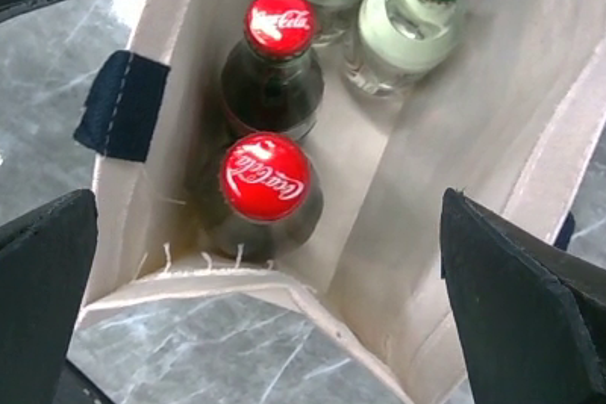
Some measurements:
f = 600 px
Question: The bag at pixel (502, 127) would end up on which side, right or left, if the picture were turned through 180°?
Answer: left

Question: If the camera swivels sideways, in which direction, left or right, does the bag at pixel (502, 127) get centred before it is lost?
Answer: right

